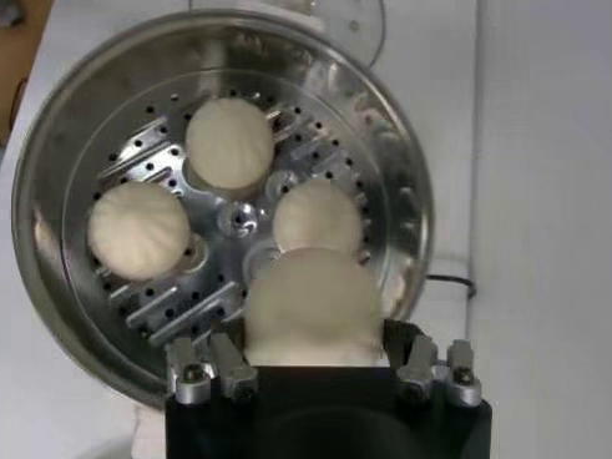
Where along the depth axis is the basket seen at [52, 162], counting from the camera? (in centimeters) The depth is 29.5cm.
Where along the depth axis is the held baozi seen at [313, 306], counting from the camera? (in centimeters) Roughly 21.8cm.
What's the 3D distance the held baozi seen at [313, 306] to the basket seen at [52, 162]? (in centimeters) Looks like 22.5cm.
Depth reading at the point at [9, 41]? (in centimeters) 122.4cm or so.
